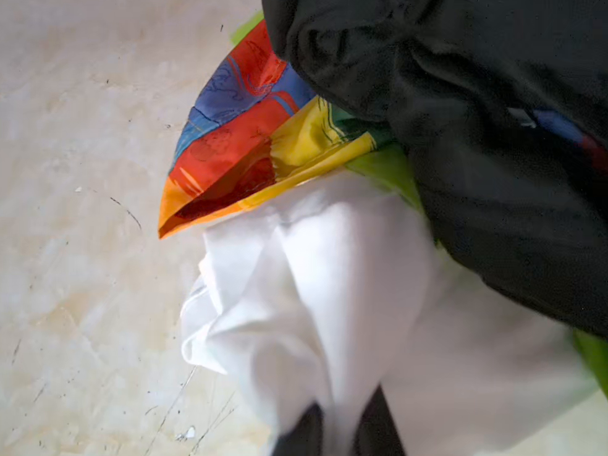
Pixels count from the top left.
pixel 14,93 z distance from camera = 0.470 m
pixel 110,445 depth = 0.323 m
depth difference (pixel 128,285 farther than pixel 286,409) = 0.264 m
